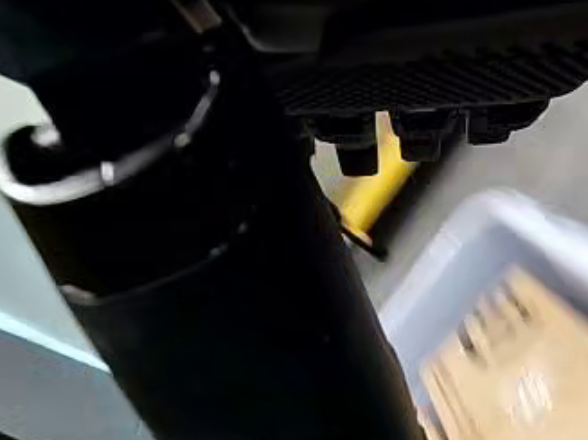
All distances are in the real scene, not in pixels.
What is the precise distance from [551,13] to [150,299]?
5.1cm

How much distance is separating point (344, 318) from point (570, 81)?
0.045 m

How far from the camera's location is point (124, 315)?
60 millimetres

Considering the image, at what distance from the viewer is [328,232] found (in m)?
0.067

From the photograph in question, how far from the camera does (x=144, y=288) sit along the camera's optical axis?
0.192 ft

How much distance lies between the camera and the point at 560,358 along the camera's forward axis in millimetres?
347

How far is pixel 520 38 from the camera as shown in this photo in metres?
0.062

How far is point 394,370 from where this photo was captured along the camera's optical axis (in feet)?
0.250

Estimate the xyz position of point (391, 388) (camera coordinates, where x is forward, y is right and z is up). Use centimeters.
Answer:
(7.3, 1.4, -2.4)

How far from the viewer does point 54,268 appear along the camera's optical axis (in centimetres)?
6.0

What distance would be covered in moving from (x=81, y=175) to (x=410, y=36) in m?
0.037

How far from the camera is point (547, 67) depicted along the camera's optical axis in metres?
0.069

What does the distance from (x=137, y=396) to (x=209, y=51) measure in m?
0.039

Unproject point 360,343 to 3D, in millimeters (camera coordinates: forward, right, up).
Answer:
(69, 9, -16)

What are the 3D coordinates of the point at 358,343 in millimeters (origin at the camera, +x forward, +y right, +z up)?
(69, 8, -16)

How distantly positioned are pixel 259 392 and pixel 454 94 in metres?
0.050

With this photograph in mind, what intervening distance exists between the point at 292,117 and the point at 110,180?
4.6 centimetres

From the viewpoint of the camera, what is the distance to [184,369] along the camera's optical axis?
0.201ft
